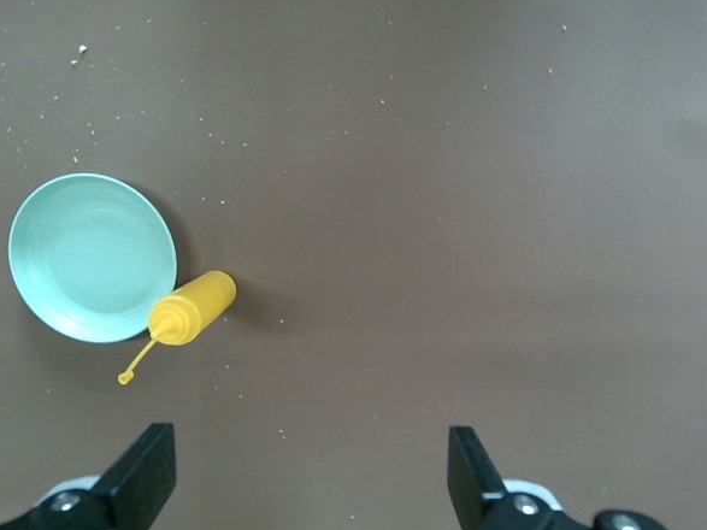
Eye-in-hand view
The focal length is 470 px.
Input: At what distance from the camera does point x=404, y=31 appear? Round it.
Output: approximately 0.51 m
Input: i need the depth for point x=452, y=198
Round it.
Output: approximately 0.54 m
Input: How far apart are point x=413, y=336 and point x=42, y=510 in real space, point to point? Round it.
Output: approximately 0.49 m
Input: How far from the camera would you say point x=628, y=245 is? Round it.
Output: approximately 0.54 m
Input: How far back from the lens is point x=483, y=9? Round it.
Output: approximately 0.50 m
